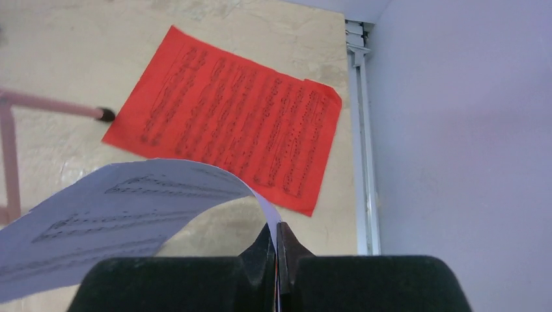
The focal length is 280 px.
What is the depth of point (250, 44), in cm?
46.6
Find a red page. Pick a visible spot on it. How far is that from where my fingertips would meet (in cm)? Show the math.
Where the fingertips would meet: at (276, 229), depth ≈ 14.6 cm
Red page: at (215, 110), depth ≈ 41.1 cm
Forward = object depth − fingertip depth = 41.1 − 14.6 = 26.5 cm
Right of the fingertips ≈ -9.3 cm
Down from the fingertips ≈ -10.7 cm
Straight-line distance = √(forward² + right² + down²) = √(26.5² + (-9.3)² + (-10.7)²) = 30.1 cm
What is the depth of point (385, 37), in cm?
51.1
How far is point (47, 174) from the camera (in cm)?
33.7
